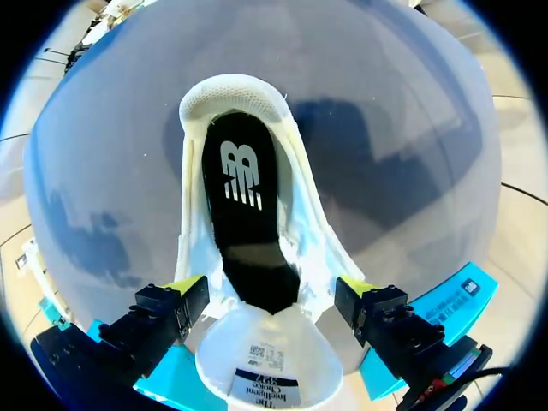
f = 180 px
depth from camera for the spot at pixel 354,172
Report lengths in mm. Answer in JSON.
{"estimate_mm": 182}

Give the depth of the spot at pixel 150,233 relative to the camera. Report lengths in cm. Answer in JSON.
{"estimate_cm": 19.2}

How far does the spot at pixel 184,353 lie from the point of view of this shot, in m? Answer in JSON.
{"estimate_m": 0.249}

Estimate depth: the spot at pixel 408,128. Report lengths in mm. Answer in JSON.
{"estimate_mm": 167}

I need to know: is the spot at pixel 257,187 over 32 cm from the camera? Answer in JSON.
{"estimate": false}

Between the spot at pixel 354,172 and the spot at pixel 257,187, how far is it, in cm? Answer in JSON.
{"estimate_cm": 11.1}

